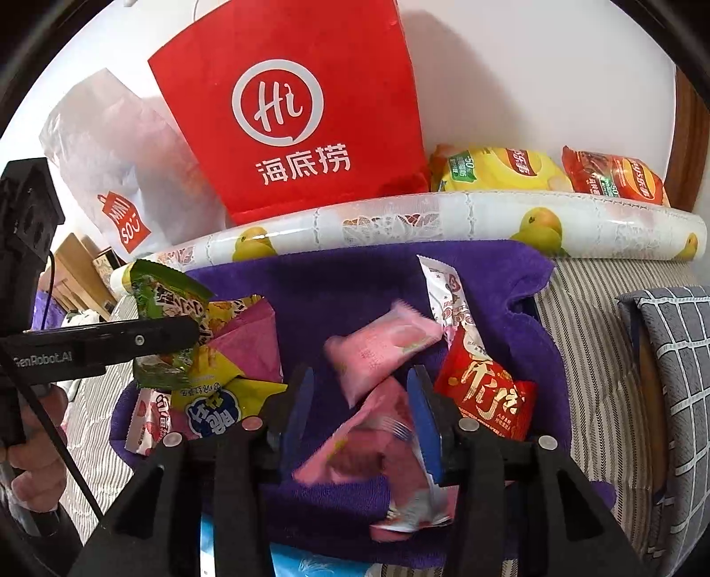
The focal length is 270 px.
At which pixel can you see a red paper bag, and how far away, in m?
(302, 111), 0.182 m

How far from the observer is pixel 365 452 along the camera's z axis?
0.100 metres

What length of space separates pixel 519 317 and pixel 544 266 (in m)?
0.044

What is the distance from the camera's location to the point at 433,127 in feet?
0.930

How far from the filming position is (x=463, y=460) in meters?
0.063

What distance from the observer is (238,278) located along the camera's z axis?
247 mm

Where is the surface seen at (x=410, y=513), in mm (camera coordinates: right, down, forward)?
(22, 90, 90)

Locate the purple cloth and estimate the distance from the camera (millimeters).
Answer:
(346, 284), 226 millimeters

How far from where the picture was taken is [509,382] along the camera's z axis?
0.118m

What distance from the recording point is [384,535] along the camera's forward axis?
9.1 centimetres

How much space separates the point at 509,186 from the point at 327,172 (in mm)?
178

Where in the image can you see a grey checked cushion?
(675, 355)

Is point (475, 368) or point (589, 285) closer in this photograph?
point (475, 368)

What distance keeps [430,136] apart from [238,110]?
0.230m

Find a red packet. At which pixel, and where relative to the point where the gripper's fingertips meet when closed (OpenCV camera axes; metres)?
(484, 395), offset (0.058, 0.008, -0.013)

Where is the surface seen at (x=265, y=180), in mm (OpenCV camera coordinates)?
(-96, -123, 245)

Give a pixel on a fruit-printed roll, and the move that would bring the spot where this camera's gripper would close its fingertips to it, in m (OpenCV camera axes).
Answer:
(444,218), offset (0.063, -0.100, 0.065)

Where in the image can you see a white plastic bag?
(120, 169)

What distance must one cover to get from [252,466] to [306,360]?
0.456 feet

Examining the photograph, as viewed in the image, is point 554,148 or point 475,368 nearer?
point 475,368

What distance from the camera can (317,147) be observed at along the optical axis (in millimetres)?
210

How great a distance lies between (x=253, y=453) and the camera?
0.223 ft

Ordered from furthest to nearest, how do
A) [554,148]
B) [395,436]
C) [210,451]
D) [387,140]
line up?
1. [554,148]
2. [387,140]
3. [395,436]
4. [210,451]
